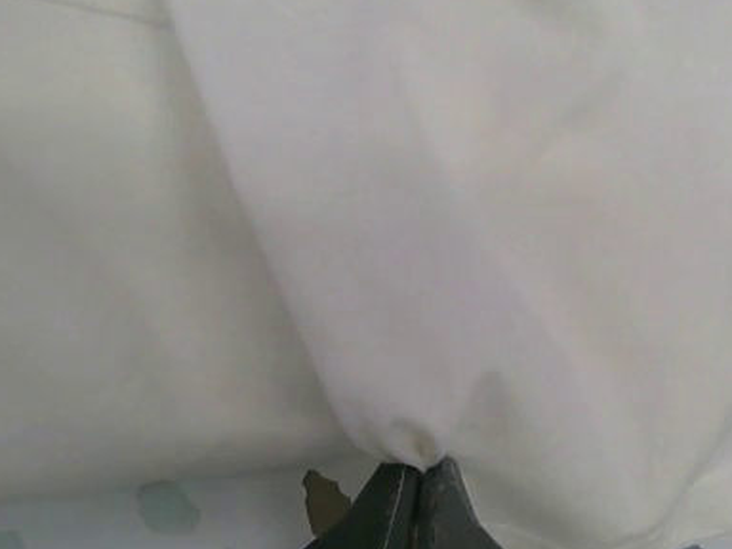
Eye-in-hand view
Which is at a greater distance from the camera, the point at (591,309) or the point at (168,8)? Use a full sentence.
Of the point at (591,309) and the point at (168,8), the one with the larger depth is the point at (591,309).

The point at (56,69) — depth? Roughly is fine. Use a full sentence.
The range from the camera to the point at (56,69) is 6 inches.

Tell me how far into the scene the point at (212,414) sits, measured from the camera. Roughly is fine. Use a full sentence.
Measured from the camera, the point at (212,414) is 6 inches away.

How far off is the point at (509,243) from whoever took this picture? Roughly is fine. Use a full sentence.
Along the camera's viewing axis, the point at (509,243) is 7 inches out.

